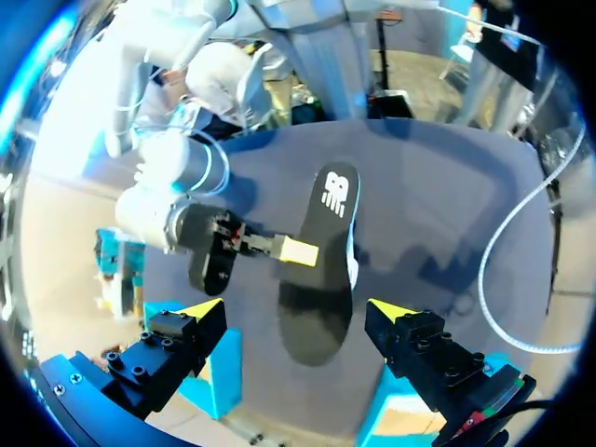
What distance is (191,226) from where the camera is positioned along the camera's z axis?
0.227 meters

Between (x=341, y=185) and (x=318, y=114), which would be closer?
(x=341, y=185)

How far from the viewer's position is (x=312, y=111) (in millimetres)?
1072

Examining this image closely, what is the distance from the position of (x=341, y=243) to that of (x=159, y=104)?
6.816ft

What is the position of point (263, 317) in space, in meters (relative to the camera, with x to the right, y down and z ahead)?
(-0.091, 0.243, 0.495)

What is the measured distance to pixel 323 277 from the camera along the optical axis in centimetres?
21.6

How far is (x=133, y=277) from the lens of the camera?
4.012 feet

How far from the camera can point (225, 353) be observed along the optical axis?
1.422 feet

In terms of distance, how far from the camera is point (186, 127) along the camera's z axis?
1150 millimetres

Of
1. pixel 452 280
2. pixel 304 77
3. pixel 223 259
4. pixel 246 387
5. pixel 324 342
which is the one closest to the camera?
pixel 324 342

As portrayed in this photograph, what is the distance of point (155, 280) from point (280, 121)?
1.310 m

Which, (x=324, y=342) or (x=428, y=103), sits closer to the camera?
(x=324, y=342)

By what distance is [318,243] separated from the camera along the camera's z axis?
8.93 inches

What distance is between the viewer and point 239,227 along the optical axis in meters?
0.225

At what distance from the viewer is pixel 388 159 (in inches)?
17.53

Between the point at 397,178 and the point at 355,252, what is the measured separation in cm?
21.2

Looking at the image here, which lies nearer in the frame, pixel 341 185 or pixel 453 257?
pixel 341 185

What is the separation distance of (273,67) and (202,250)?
2.080 meters

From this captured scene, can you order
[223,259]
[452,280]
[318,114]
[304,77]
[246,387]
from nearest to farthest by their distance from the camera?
1. [223,259]
2. [452,280]
3. [246,387]
4. [304,77]
5. [318,114]

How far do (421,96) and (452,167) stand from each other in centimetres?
137.2

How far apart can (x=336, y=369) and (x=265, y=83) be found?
8.058ft

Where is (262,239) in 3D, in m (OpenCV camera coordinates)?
(-0.039, 0.013, 0.220)

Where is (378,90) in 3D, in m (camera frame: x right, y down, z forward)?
(0.505, -0.846, 0.920)
